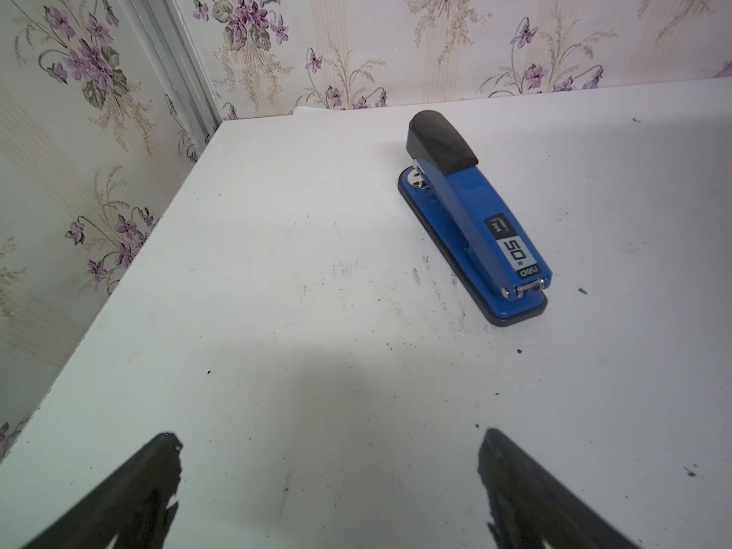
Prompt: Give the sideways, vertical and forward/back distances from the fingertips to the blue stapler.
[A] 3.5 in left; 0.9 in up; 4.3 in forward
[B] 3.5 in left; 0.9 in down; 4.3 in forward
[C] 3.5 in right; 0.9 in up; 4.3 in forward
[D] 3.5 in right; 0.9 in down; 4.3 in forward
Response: [C]

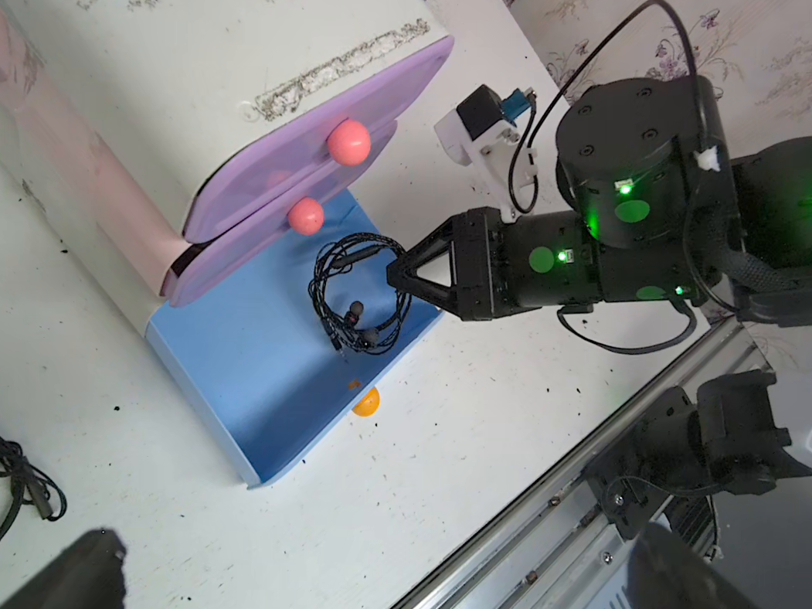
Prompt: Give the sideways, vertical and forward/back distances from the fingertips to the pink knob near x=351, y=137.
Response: 0.5 in left; 0.6 in up; 8.2 in forward

